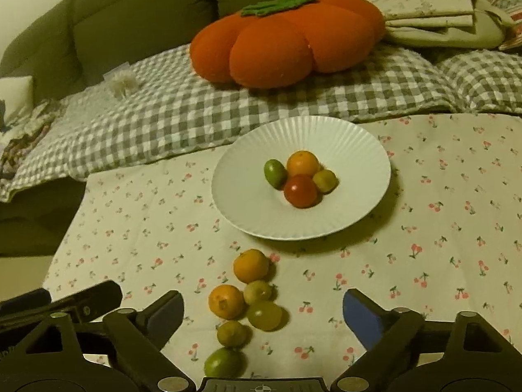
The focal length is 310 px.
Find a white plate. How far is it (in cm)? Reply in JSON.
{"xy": [246, 192], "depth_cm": 37.5}
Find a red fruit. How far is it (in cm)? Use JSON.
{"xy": [300, 191], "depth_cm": 34.5}
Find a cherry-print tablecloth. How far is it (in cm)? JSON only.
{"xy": [469, 224], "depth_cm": 28.5}
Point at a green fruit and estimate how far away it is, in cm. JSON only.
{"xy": [275, 173], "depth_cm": 37.3}
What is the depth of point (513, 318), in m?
0.208
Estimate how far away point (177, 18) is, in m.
0.790
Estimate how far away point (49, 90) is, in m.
0.939
